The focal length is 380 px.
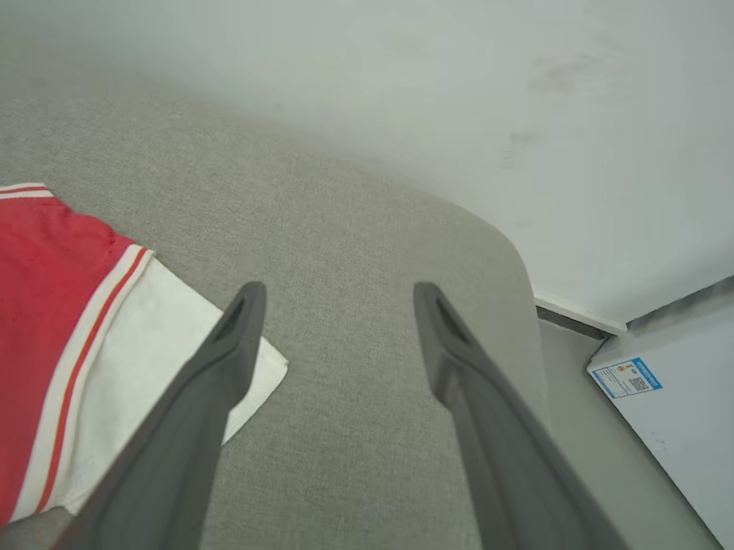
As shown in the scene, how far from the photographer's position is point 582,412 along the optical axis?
87.2 cm

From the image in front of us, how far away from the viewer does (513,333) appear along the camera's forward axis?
0.375m

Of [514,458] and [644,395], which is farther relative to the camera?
[644,395]

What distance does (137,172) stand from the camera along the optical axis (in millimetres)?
283

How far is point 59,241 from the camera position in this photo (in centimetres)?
22.7

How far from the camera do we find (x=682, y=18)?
41.5 centimetres

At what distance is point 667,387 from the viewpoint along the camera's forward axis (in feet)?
2.618

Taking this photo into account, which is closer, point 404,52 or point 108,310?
point 108,310

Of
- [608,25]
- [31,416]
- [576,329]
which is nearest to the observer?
[31,416]

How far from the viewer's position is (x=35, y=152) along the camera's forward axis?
255 millimetres

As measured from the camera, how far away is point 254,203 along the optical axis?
0.316 meters

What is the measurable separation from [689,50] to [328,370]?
0.551m

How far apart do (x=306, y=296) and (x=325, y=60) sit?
37.0 centimetres

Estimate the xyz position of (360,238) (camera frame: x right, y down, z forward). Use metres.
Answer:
(-0.007, -0.034, 0.348)

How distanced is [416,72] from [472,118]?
105mm

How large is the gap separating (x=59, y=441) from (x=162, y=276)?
0.371 ft

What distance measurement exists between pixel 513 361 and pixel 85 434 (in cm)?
33.3

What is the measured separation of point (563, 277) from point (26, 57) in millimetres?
907

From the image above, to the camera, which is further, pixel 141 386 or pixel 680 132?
pixel 680 132

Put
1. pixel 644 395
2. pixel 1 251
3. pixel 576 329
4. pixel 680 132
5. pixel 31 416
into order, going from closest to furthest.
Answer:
pixel 31 416, pixel 1 251, pixel 680 132, pixel 644 395, pixel 576 329

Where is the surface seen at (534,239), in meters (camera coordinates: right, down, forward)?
(0.312, -0.067, 0.721)

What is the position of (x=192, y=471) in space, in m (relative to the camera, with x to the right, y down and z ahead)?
(-0.030, 0.034, 0.061)

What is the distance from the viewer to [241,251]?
0.934 feet
